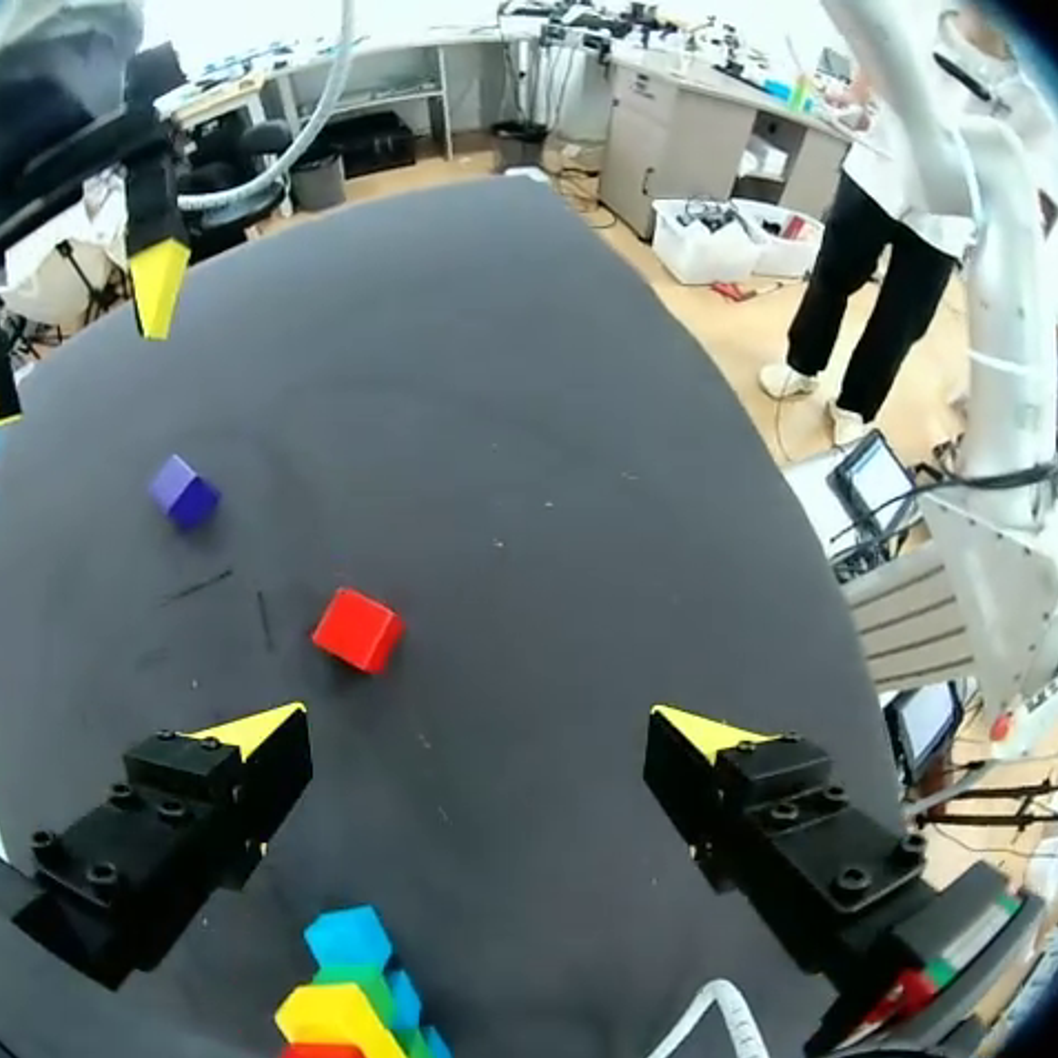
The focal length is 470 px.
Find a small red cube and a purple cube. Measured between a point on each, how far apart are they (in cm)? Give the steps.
Small red cube: pixel (358, 631), depth: about 21.1 cm
Purple cube: pixel (185, 497), depth: about 24.3 cm
Offset across the image: about 13.9 cm
Depth offset = 24.3 - 21.1 = 3.2 cm
Total distance = sqrt(offset across the image^2 + depth offset^2) = sqrt(13.9^2 + 3.2^2) = 14.3 cm
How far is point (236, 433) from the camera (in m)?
0.288
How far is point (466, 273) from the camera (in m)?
0.337
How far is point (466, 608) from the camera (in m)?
0.244
